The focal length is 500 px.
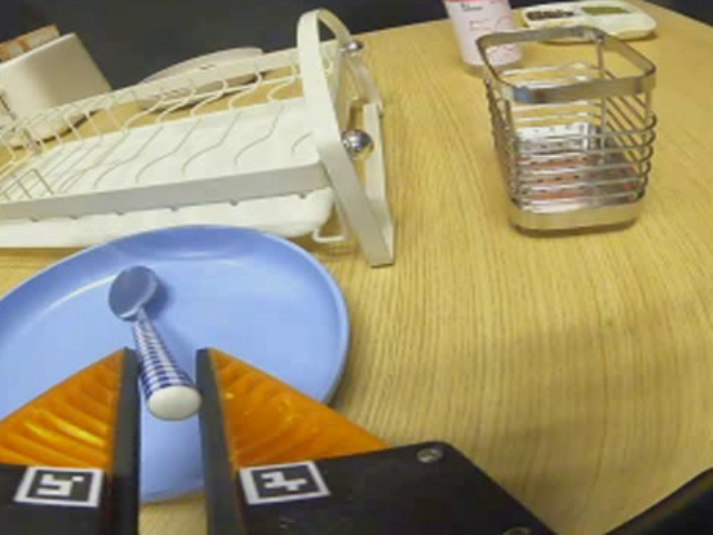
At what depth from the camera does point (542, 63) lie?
1.417 feet

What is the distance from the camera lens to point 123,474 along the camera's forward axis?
0.08 m

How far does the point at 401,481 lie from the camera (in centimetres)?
8.1

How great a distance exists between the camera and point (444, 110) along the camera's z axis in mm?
402

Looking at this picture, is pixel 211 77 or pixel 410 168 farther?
pixel 211 77

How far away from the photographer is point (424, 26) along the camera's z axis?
0.62 metres

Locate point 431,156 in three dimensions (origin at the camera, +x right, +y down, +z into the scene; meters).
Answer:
(0.056, -0.084, 0.346)

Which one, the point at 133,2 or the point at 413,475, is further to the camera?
the point at 133,2

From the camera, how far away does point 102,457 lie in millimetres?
85

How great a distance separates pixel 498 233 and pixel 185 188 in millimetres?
166

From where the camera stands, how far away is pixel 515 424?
0.581ft

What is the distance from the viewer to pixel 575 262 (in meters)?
0.23

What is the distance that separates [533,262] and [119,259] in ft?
0.76

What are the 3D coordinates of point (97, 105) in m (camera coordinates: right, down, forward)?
(-0.276, -0.204, 0.471)

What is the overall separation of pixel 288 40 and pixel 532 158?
0.66m

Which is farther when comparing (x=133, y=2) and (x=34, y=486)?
(x=133, y=2)

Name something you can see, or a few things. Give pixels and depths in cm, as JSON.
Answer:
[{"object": "dish rack", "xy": [148, 156], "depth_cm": 44.2}, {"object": "table", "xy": [532, 350], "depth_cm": 20.2}, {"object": "plate", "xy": [254, 306], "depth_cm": 24.3}]

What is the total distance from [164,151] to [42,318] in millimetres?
248
